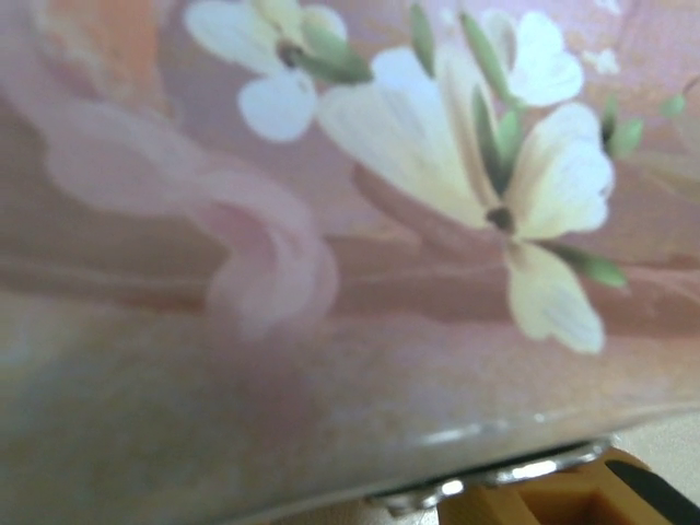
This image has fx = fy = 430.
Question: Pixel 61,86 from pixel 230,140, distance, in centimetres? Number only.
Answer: 3

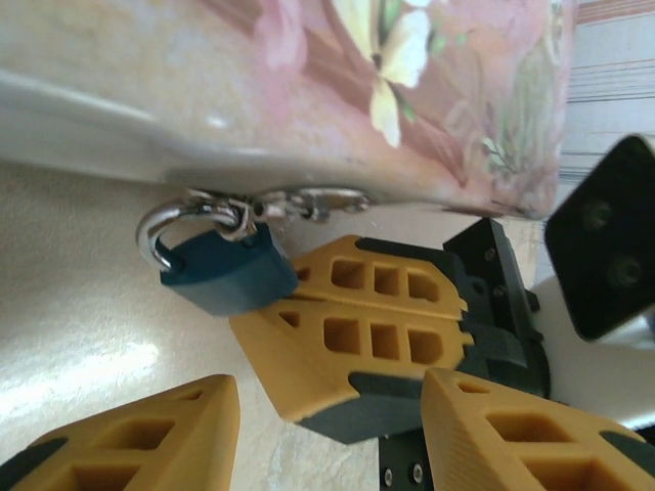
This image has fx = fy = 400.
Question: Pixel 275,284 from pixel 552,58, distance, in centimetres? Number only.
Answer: 11

